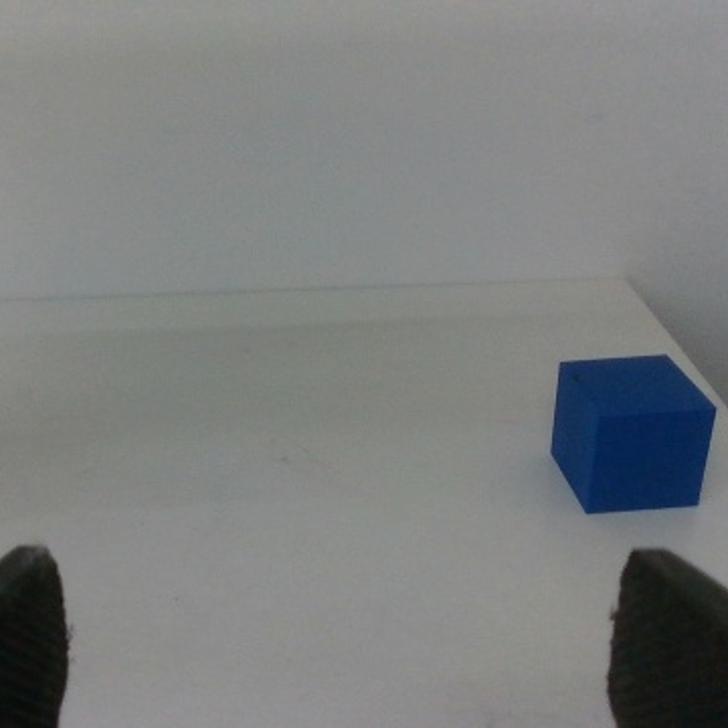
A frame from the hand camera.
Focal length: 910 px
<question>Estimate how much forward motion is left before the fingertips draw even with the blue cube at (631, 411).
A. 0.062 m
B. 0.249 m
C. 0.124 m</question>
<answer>B. 0.249 m</answer>
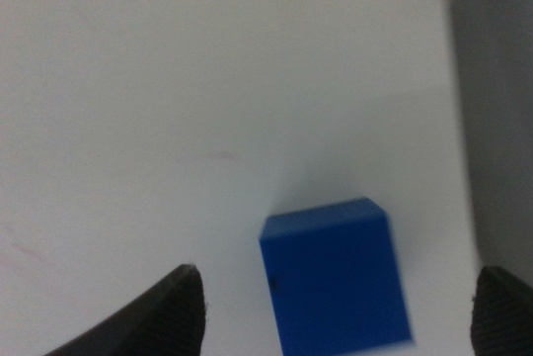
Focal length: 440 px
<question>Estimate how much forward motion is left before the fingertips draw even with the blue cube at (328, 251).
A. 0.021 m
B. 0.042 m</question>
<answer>B. 0.042 m</answer>
